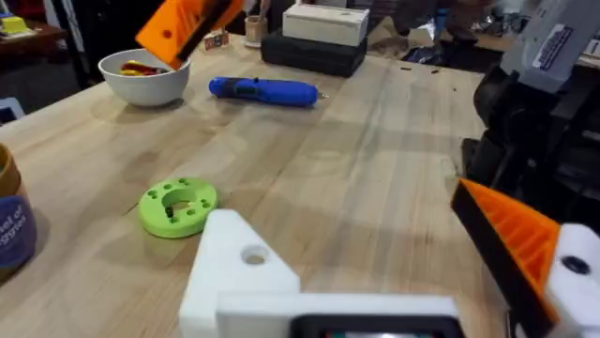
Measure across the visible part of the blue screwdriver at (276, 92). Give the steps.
Real size ≈ 23.3 cm
Opposite edges: (209, 87), (327, 96)
Apparent size = √((327 − 209)² + (96 − 87)²) = 118 px
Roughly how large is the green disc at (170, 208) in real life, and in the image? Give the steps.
Real size ≈ 8.2 cm
Opposite edges: (140, 213), (216, 203)
Apparent size = √((216 − 140)² + (213 − 203)²) = 77 px
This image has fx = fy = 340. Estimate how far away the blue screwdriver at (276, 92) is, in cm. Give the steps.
Depth = focal length × real size ÷ apparent size = 340 × 23.3 ÷ 118 = 67.1 cm
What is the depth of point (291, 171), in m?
0.484
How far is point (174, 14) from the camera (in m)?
0.282
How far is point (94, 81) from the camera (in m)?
2.710
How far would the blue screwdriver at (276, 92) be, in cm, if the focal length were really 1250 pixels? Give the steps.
Depth = focal length × real size ÷ apparent size = 1250 × 23.3 ÷ 118 = 246.8 cm
